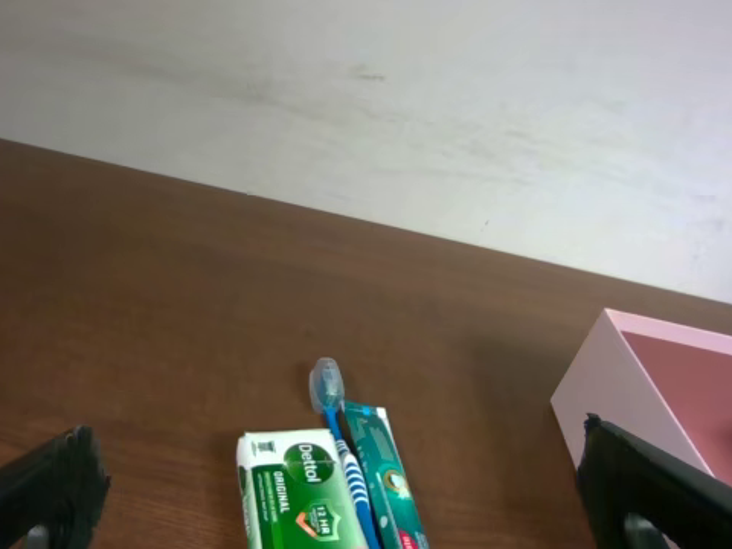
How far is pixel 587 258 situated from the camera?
643 millimetres

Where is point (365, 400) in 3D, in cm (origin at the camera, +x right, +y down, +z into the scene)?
(-0.1, 9.1, 35.8)

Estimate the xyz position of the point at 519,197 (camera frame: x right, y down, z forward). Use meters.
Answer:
(0.185, -0.093, 0.607)

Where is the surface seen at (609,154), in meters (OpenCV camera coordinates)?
(0.278, -0.137, 0.576)

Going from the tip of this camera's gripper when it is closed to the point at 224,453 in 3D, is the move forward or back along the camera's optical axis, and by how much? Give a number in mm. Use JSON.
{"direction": "forward", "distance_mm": 196}

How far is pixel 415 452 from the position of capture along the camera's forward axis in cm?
32.8

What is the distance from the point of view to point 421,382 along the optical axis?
391 millimetres

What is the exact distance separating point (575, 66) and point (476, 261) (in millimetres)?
236

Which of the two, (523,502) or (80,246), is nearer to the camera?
(523,502)

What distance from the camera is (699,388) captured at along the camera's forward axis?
1.265 feet

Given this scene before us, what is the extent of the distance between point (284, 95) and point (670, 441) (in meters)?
0.49

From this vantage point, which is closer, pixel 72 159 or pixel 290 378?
pixel 290 378

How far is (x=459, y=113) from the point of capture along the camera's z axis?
0.56 m

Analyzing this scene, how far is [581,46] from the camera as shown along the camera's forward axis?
1.717ft

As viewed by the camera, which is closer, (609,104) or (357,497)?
(357,497)

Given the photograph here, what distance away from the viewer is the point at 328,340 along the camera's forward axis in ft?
1.34

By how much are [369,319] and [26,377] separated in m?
0.26

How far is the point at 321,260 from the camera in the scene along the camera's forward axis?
1.702 feet

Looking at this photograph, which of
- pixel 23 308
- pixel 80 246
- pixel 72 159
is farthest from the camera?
pixel 72 159

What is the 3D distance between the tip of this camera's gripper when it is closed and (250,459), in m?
0.18

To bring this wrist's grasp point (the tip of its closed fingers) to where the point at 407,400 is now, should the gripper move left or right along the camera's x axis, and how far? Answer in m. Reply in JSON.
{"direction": "right", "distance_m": 0.036}

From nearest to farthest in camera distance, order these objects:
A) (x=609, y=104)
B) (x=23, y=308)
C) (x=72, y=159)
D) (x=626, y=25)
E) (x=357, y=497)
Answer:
(x=357, y=497), (x=23, y=308), (x=626, y=25), (x=609, y=104), (x=72, y=159)

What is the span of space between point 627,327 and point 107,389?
0.36 m

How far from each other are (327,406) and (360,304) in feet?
0.50

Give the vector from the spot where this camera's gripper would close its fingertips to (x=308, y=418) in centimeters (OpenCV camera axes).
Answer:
(-3.4, 6.3, 23.6)

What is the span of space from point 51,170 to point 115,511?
0.46 meters

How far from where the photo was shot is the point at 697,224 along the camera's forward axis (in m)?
0.61
